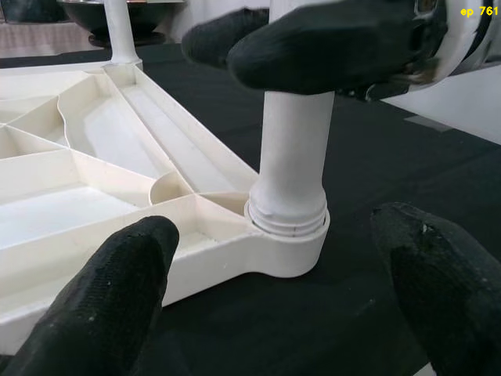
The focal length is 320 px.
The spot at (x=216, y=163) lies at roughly 11.2 inches from the camera.
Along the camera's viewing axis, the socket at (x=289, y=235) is 7.2 inches out.
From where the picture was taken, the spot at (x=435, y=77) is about 4.8 inches away.
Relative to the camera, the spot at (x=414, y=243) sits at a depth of 3.0 inches.
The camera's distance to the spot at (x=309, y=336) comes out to 6.9 inches.
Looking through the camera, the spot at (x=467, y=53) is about 4.6 inches away.
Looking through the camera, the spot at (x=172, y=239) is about 3.7 inches away.
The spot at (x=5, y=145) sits 11.0 inches from the camera.
